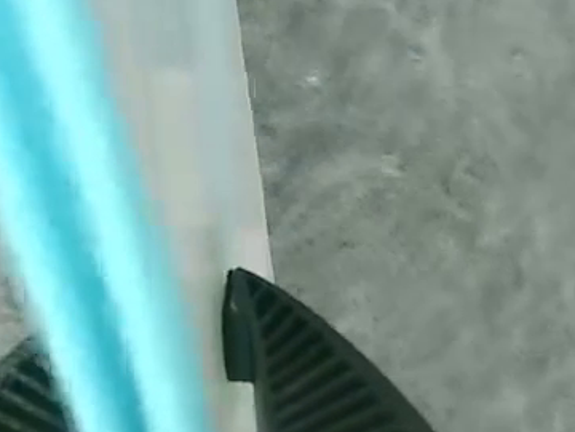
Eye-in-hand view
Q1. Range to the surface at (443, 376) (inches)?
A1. roughly 9.4in

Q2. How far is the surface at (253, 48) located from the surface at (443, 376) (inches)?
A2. roughly 4.8in

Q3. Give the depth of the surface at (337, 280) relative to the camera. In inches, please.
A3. roughly 8.8in

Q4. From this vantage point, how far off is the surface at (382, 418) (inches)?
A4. roughly 3.8in

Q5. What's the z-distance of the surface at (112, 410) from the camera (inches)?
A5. roughly 3.6in

